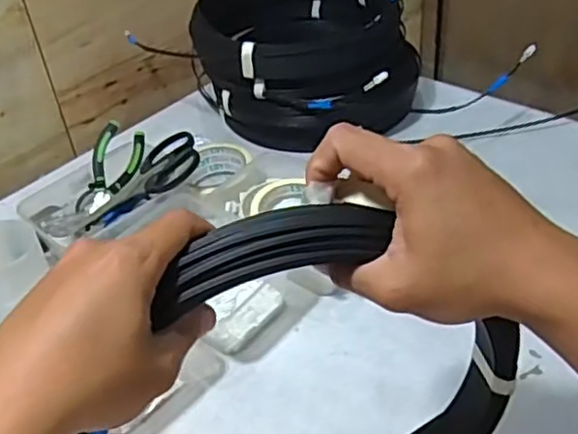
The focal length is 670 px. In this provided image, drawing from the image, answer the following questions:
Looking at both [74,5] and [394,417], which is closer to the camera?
[394,417]

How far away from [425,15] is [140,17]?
0.828 meters

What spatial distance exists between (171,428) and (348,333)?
0.619 feet

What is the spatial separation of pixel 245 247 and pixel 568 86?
1357 mm

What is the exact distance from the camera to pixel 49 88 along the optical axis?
0.988m

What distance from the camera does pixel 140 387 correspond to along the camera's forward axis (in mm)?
296

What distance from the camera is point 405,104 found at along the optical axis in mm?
899

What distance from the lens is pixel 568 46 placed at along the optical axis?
1.455m

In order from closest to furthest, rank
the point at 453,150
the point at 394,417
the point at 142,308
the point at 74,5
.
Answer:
1. the point at 142,308
2. the point at 453,150
3. the point at 394,417
4. the point at 74,5

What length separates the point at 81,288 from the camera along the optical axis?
0.951ft

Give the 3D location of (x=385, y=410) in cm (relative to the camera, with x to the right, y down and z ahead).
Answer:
(8.3, 16.6, 56.9)

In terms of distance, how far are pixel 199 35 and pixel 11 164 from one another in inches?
13.94

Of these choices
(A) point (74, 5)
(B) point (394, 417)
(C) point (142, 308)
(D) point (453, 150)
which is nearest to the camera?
(C) point (142, 308)

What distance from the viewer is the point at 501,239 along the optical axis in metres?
0.314

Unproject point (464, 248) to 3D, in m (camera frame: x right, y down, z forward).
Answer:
(0.082, 0.015, 0.315)

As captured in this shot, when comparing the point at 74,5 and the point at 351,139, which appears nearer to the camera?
the point at 351,139

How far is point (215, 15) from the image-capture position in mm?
974

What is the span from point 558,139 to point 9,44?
736 mm

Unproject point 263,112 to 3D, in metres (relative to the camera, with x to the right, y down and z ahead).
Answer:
(-0.033, -0.131, 0.854)

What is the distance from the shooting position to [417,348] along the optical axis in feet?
1.997

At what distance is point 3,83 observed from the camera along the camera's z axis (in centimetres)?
93.5

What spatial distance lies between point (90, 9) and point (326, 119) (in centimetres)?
43.3

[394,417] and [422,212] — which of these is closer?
[422,212]
